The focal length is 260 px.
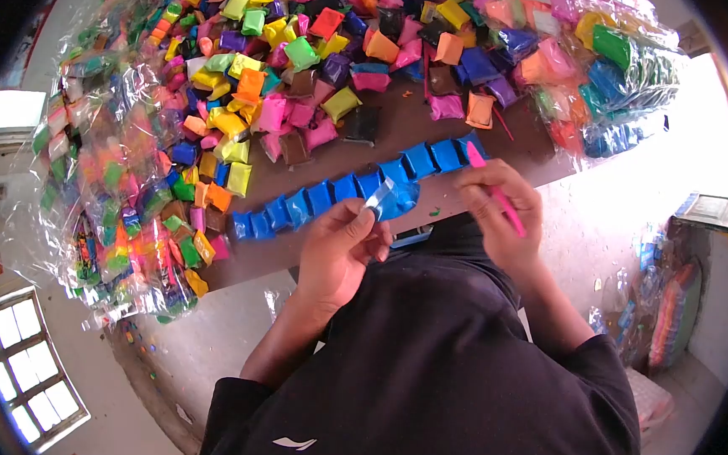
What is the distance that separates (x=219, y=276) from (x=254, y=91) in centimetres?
38.8

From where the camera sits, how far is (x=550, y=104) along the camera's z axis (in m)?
0.30

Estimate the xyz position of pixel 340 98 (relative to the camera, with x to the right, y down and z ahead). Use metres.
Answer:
(-0.040, -0.217, 0.397)

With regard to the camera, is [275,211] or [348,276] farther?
[275,211]

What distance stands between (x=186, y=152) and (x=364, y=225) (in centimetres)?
43.6

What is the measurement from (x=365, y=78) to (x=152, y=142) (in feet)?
1.48

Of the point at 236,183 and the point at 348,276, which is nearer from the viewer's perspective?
the point at 348,276

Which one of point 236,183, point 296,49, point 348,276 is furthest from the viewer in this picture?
point 236,183

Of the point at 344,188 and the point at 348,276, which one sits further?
the point at 344,188

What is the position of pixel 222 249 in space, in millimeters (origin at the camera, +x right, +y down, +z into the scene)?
(-298, 45, 483)

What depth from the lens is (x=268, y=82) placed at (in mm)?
391

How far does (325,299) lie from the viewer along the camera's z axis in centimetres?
28.5

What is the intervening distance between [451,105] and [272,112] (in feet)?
0.98

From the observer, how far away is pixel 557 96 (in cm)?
28.0

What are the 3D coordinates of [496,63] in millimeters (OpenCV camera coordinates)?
(223, -278, 329)

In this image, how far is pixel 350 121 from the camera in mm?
409

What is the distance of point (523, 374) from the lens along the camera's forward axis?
174mm

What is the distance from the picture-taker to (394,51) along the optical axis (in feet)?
1.18

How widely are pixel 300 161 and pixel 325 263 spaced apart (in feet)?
0.75

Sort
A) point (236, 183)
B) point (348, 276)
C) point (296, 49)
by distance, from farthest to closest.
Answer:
point (236, 183), point (296, 49), point (348, 276)

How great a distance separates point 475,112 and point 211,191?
0.51 m

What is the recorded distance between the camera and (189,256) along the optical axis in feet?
1.56

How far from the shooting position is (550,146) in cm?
36.5
